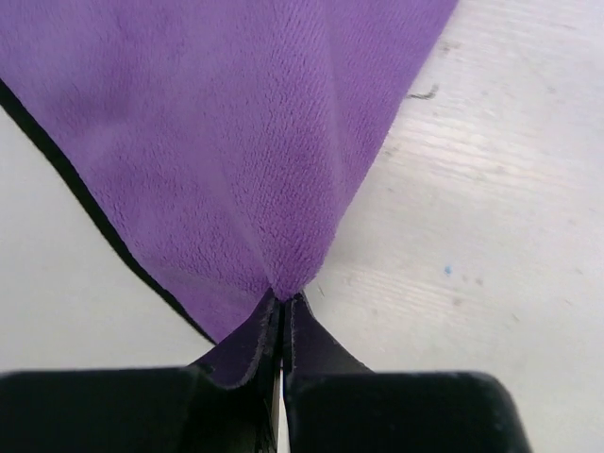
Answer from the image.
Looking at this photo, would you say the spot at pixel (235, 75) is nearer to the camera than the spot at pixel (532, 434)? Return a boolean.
true

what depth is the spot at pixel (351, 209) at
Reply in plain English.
Looks like 187 mm.

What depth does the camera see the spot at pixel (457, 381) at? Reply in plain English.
Estimated at 33 mm.

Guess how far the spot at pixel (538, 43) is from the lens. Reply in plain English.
It's roughly 168 mm from the lens.

